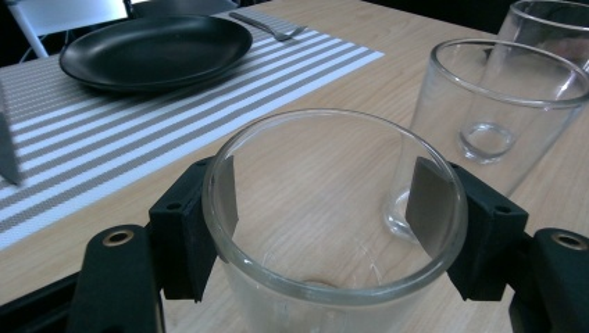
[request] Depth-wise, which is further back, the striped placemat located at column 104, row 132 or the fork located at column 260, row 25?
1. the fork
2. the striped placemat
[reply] 1
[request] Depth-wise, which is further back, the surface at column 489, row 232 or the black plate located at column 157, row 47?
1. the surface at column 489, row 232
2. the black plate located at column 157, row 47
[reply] 2
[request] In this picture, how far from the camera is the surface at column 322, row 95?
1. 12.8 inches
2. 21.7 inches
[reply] 1
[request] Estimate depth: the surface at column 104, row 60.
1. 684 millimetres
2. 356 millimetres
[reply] 2
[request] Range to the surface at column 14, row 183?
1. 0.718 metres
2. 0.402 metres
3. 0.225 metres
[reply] 3
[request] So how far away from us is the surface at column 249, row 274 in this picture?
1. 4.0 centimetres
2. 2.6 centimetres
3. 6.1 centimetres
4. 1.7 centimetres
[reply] 3
